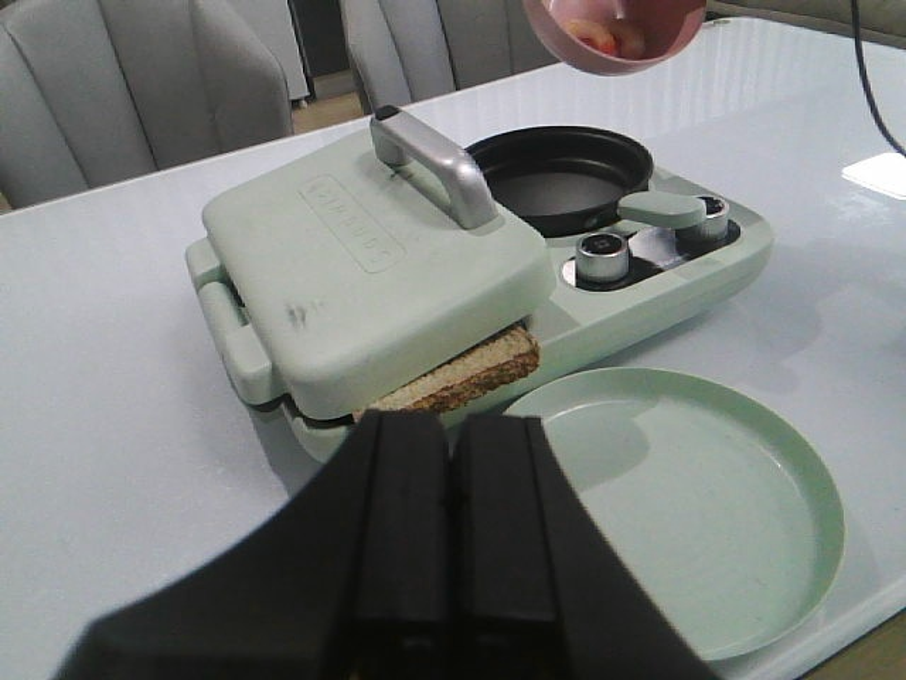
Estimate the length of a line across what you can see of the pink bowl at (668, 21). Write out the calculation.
Actual span ≈ 10.3 cm
Edge pixels: (538, 37), (692, 37)
Span in the image = 692 - 538 = 154 px
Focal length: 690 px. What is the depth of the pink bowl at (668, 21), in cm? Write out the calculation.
Depth = focal length * actual span / span in the image = 690 * 10.3 / 154 = 46.1 cm
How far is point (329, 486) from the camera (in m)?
0.09
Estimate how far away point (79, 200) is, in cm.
80.7
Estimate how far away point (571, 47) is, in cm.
45.3
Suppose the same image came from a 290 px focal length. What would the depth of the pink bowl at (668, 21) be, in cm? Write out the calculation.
Depth = focal length * actual span / span in the image = 290 * 10.3 / 154 = 19.4 cm
